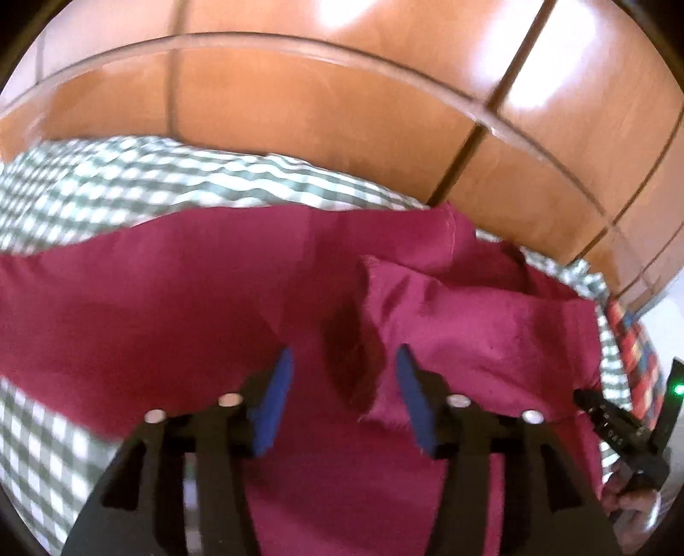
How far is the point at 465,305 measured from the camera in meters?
0.17

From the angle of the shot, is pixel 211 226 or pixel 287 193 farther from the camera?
pixel 287 193

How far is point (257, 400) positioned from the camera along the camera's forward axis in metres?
0.08

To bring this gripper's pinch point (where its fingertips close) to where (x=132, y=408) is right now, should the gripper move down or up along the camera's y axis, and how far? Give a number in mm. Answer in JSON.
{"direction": "down", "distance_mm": 32}

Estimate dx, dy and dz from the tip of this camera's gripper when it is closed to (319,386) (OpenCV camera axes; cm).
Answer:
(-1.1, 2.1, 0.5)

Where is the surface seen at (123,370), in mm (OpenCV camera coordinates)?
(-123, 49, 105)

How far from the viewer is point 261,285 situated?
16.5 centimetres

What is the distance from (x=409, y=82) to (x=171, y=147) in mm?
291

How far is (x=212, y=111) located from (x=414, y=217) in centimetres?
26.2

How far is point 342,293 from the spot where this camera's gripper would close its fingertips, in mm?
50

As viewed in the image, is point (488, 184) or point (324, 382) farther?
point (488, 184)

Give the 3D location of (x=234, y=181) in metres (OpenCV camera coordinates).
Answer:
(-0.103, -0.099, 0.227)

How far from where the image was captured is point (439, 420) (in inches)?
2.81

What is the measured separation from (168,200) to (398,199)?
0.24 m

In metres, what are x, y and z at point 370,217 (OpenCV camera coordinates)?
(0.025, -0.056, 0.217)

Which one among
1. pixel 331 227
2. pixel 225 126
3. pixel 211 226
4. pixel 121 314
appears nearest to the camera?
pixel 121 314

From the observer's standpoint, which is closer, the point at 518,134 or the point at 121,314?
the point at 121,314

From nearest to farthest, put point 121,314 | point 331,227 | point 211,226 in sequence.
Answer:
1. point 121,314
2. point 211,226
3. point 331,227

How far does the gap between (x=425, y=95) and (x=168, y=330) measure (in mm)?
308

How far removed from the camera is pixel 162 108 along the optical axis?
0.22m

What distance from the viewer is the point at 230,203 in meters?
0.21

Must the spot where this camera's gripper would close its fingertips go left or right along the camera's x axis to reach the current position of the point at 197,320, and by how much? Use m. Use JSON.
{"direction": "left", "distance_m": 0.084}

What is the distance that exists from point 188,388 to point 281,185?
19.7 centimetres

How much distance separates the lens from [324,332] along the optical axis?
0.15 meters

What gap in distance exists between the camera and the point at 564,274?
0.37m

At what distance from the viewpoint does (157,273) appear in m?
0.15
